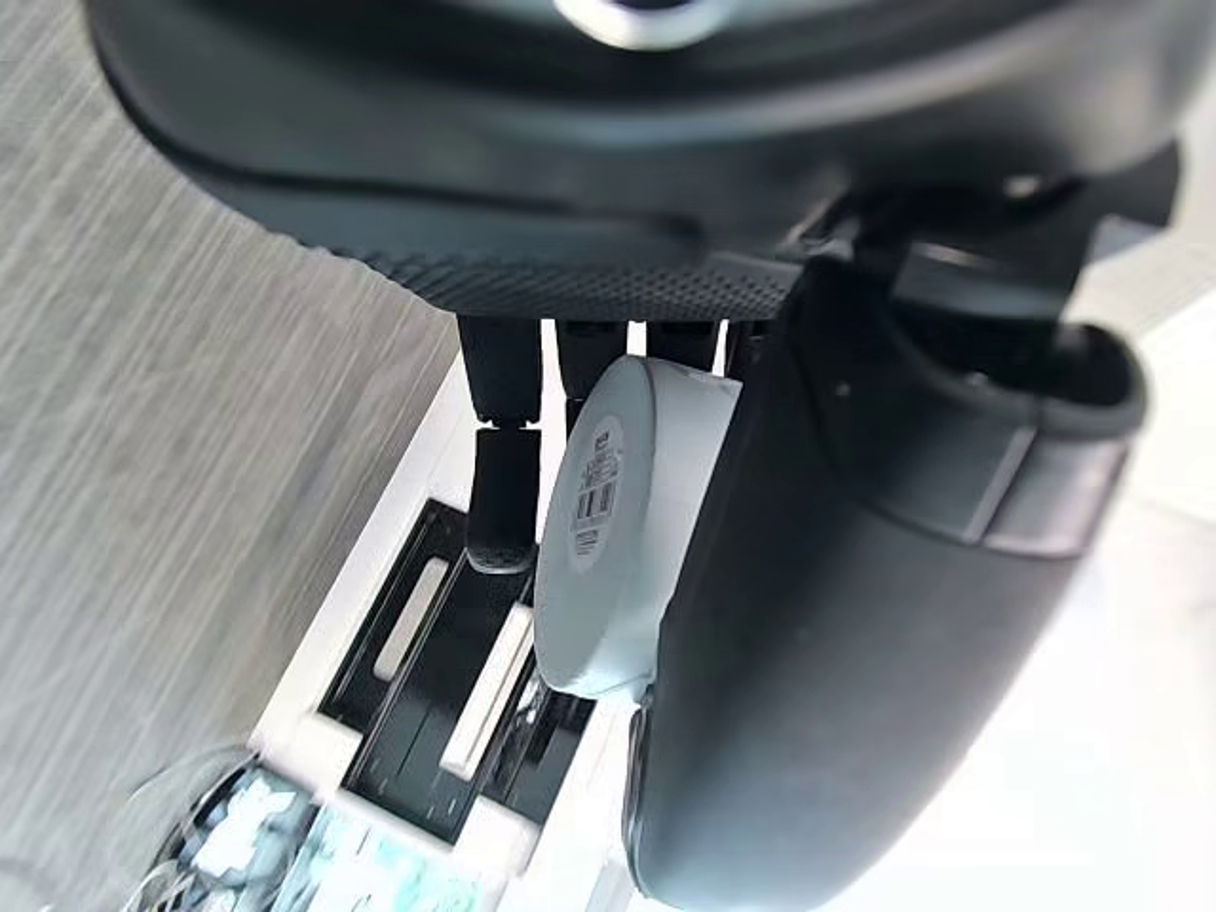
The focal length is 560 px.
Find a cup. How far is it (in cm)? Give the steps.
Location: (618, 532)
Endpoints: (570, 693), (669, 362)
Apparent size = sqrt((669 - 570)^2 + (693 - 362)^2) = 345 px
Real size: about 6.4 cm
Depth = focal length * real size / apparent size = 560 * 6.4 / 345 = 10.4 cm
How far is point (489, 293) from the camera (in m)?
0.09
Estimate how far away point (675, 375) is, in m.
0.11
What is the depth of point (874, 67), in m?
0.04
